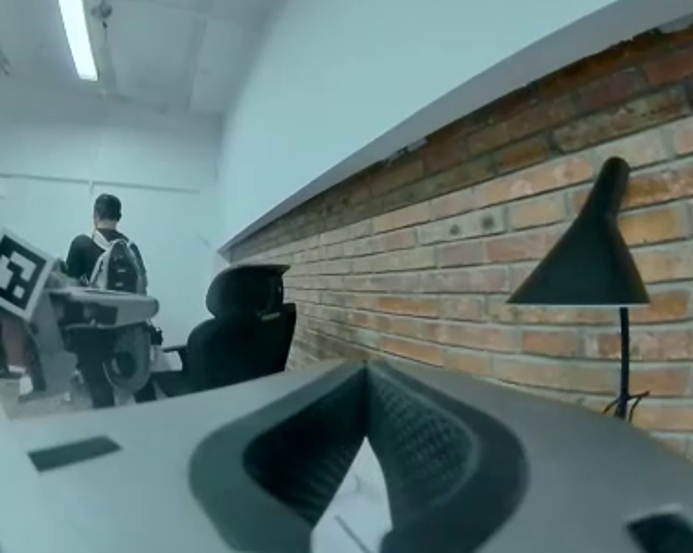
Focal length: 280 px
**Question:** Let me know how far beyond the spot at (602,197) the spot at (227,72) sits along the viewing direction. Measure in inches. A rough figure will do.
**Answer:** 75 inches

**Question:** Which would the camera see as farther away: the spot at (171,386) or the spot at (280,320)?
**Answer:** the spot at (171,386)

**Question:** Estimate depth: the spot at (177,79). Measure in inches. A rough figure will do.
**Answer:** 90 inches

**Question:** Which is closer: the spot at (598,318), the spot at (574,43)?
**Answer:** the spot at (574,43)

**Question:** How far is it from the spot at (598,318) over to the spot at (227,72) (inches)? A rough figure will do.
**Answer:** 125 inches

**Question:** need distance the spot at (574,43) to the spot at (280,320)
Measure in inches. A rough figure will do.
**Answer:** 42 inches

